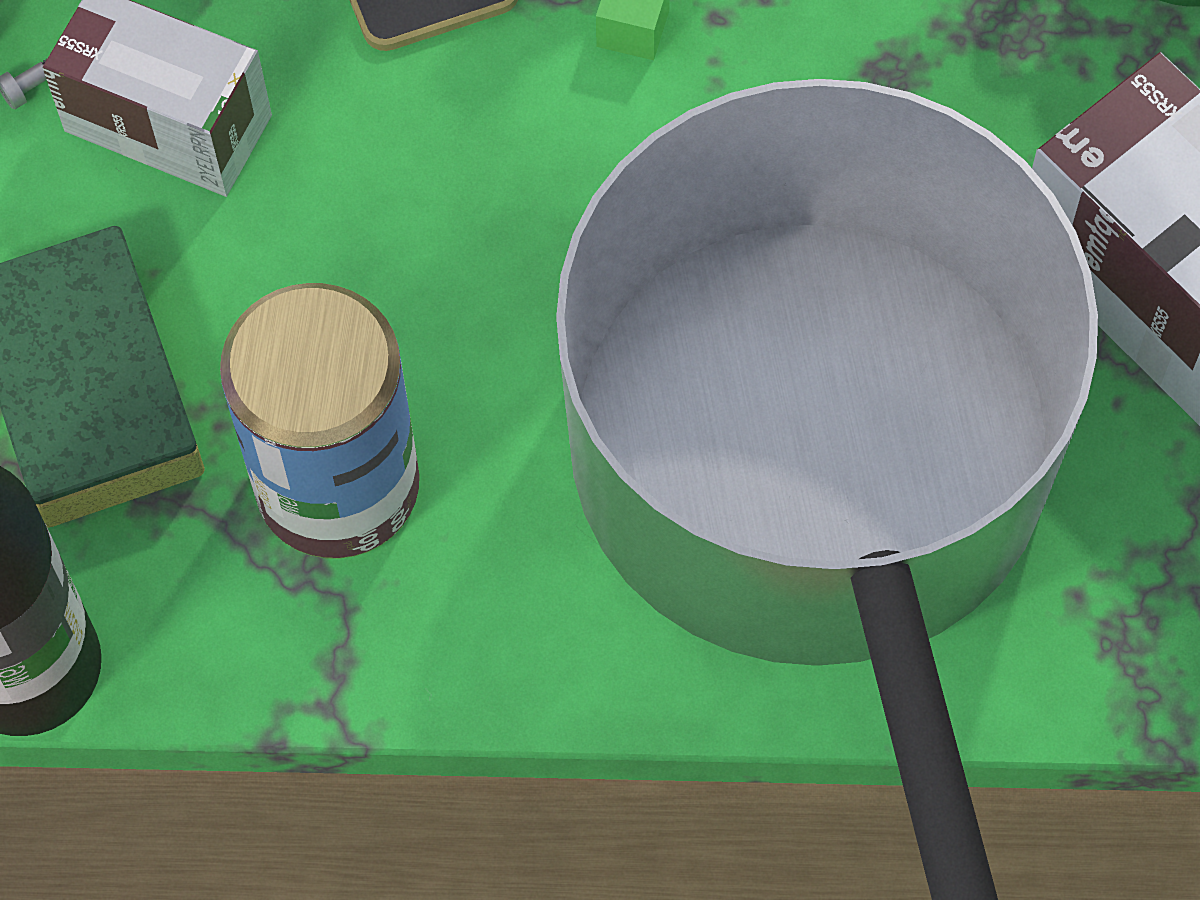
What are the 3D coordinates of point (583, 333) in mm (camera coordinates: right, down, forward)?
(-7, -46, 1234)

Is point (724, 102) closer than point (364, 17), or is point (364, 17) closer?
point (724, 102)

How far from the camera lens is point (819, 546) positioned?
1.241 metres

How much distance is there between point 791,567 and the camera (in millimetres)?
1121

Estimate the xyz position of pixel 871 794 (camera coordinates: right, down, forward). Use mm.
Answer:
(165, 210, 1905)

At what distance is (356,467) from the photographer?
1.164 meters

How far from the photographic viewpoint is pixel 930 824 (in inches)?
41.91

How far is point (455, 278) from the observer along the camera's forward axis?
4.241 feet

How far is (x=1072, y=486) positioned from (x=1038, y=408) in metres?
0.035

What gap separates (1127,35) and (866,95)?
18.8cm

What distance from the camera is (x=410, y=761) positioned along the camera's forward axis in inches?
48.13

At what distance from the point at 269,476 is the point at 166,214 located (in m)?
0.178

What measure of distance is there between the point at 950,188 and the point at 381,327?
0.790ft

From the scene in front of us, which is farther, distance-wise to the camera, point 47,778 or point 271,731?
point 47,778

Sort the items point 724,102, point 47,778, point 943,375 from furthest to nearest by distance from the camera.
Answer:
point 47,778
point 943,375
point 724,102

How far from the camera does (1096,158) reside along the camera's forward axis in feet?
4.000

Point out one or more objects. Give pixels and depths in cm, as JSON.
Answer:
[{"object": "can", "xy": [322, 418], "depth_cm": 113.6}, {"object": "pot", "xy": [828, 392], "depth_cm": 126.7}]

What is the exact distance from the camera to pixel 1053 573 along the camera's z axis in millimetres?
1240
